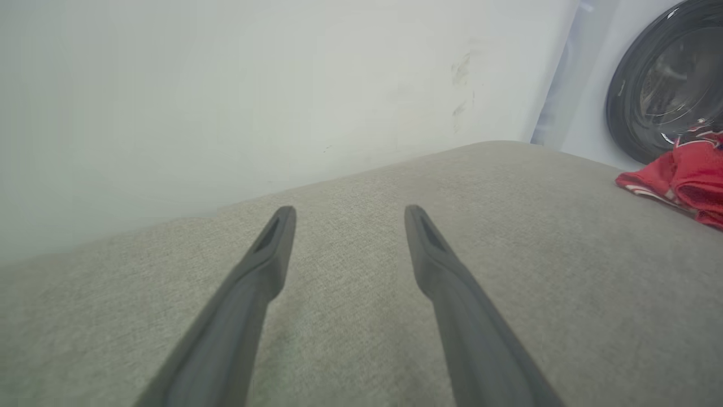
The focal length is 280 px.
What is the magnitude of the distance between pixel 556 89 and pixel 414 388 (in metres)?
1.066

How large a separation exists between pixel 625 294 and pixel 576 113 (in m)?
0.897

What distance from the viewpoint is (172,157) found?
1.153 feet

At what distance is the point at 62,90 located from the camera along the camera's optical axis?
0.873 feet

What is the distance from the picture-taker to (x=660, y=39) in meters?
0.662

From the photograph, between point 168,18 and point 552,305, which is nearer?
point 552,305

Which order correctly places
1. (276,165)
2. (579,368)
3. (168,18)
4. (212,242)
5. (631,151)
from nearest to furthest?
(579,368) < (212,242) < (168,18) < (276,165) < (631,151)

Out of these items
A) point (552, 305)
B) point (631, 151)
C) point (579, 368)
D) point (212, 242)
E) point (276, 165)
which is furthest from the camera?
point (631, 151)

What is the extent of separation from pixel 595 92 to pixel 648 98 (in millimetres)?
129

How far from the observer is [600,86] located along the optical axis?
0.778m

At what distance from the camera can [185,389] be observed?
47mm

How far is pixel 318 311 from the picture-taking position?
146mm

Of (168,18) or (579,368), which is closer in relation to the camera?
(579,368)

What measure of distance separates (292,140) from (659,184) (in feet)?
1.545

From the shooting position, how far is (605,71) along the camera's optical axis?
29.90 inches

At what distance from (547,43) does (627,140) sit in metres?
0.367

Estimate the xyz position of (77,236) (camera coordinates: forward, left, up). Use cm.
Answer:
(32.0, 34.1, -5.3)

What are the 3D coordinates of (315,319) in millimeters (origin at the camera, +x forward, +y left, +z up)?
(142, 23, -65)

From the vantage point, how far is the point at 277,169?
0.447 m

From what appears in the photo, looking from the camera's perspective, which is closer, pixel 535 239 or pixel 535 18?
pixel 535 239

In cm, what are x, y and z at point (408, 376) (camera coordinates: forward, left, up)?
(11.8, -2.1, -7.9)

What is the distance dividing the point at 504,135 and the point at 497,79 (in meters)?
0.207

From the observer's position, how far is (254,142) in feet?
1.339
